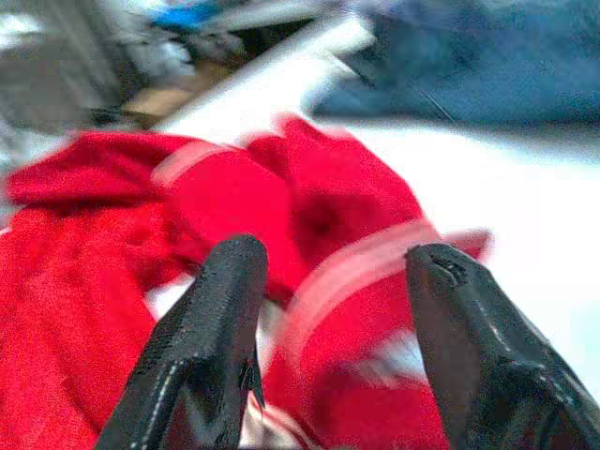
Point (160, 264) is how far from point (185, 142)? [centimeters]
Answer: 13.0
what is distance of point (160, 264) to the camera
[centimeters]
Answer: 26.3
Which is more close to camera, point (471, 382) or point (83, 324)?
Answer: point (471, 382)
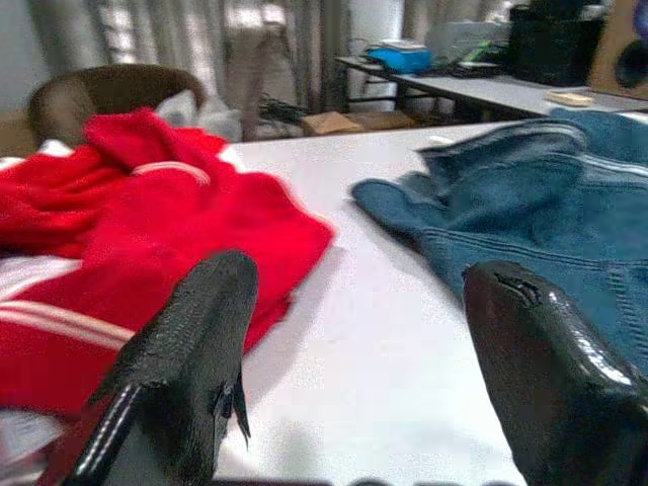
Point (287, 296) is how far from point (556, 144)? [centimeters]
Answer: 28.1
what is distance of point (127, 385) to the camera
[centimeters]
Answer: 5.6
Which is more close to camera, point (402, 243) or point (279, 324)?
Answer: point (279, 324)
